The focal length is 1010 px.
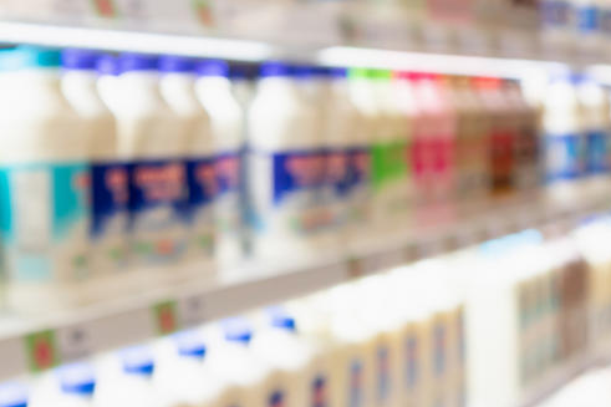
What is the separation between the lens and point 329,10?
1699mm

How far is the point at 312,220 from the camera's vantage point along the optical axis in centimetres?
155

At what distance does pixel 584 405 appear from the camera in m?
2.85

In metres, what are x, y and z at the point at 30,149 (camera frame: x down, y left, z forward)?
(-0.06, 0.30, 1.12)

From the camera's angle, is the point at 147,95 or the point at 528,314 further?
the point at 528,314

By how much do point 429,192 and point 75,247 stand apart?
2.91 ft

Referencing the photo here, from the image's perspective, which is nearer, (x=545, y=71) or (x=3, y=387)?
(x=3, y=387)

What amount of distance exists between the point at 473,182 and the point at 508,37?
0.32 meters

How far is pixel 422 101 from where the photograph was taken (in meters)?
1.90

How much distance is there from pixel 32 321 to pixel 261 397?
412 millimetres

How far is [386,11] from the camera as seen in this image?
184cm

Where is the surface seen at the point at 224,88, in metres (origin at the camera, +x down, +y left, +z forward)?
(-0.17, 0.12, 1.51)

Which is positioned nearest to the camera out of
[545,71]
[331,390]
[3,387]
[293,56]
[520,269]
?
[3,387]

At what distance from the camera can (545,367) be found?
2.24m

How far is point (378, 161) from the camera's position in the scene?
174cm

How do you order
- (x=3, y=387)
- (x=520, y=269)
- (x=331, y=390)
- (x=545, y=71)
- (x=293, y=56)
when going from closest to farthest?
(x=3, y=387) < (x=331, y=390) < (x=293, y=56) < (x=520, y=269) < (x=545, y=71)

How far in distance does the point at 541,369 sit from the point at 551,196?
0.44 meters

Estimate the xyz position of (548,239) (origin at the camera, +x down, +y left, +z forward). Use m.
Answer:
(0.09, -0.63, 2.59)

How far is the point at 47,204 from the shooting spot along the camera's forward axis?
1.13m

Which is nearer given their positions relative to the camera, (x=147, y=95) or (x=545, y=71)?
(x=147, y=95)

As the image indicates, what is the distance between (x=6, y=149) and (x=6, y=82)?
0.08m

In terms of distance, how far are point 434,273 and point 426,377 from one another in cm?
50

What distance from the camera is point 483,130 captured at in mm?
2071
